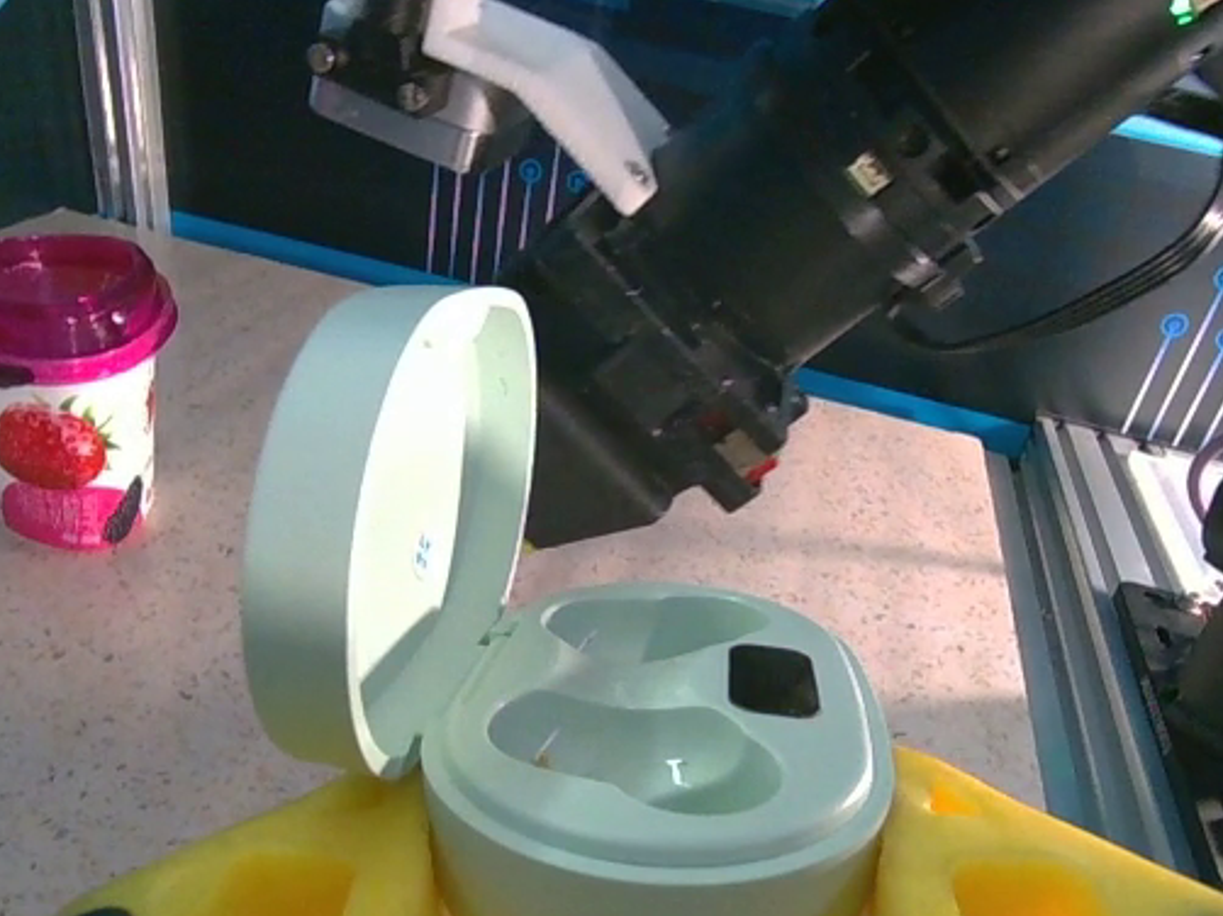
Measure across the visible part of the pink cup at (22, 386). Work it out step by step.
Actual size ≈ 11.8 cm
Opposite edges: (5, 520), (42, 238)
Size in the image = √((42 - 5)² + (520 - 238)²) = 284 px
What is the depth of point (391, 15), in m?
0.180
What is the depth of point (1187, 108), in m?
0.189
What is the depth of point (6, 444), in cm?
36.5
